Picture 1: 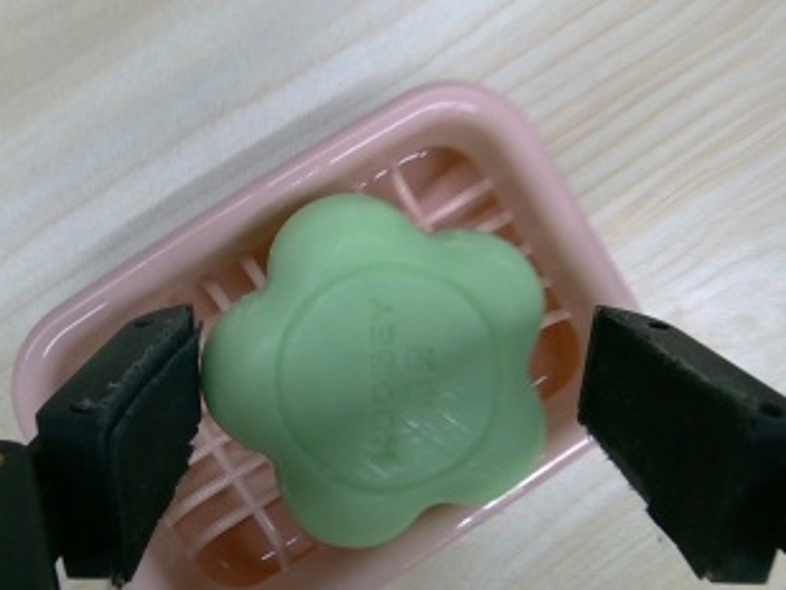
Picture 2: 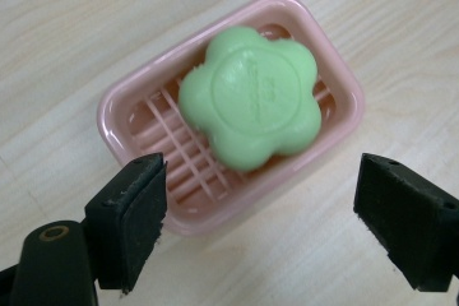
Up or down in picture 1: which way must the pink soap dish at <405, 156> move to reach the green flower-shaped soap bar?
Down.

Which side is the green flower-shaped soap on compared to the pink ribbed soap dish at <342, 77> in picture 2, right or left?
Left.

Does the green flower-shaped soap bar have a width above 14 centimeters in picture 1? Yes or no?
No.

